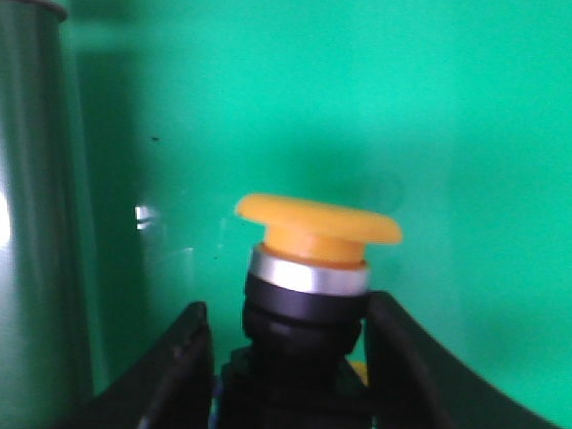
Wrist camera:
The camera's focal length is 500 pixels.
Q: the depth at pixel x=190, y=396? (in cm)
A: 9.2 cm
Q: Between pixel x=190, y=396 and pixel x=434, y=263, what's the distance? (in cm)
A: 13.2 cm
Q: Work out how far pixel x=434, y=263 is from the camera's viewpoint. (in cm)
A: 19.9 cm
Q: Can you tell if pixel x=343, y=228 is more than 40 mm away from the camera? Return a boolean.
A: true
